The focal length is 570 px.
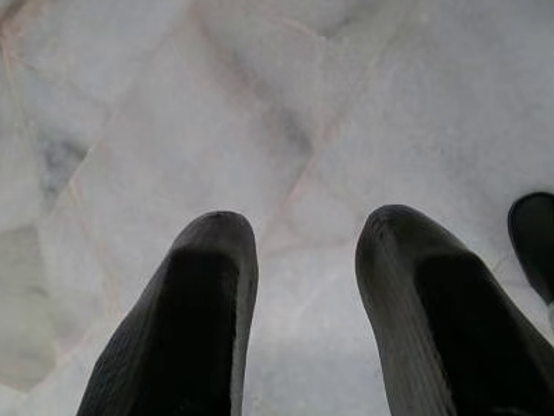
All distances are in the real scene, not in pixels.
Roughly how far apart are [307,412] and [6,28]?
2.382ft

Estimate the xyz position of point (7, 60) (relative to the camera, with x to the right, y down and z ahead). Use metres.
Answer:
(-0.422, -0.230, 0.872)

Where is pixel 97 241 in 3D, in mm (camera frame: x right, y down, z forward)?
(-267, 50, 839)

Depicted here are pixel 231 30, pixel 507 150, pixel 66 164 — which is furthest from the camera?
pixel 66 164

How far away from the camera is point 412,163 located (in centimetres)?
67.4

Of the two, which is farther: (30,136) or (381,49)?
(30,136)

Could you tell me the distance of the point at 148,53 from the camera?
78.3cm

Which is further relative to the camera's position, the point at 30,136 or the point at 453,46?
the point at 30,136

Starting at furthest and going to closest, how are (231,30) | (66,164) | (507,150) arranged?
(66,164) → (231,30) → (507,150)

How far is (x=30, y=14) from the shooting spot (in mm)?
852

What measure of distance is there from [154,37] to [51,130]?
22.4 centimetres

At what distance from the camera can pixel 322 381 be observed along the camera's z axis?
737mm

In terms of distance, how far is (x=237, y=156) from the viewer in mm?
748

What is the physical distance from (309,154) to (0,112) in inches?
20.24

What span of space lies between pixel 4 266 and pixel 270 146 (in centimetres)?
49.8

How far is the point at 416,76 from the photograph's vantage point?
663mm

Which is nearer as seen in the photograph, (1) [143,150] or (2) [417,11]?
(2) [417,11]

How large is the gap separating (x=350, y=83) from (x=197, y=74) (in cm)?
20.9

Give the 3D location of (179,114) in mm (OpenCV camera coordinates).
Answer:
(-133, -128, 773)

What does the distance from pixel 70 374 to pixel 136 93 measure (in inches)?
17.63

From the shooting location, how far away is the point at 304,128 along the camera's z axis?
28.11 inches

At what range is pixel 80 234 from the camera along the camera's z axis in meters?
0.848

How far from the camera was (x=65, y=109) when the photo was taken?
841 mm
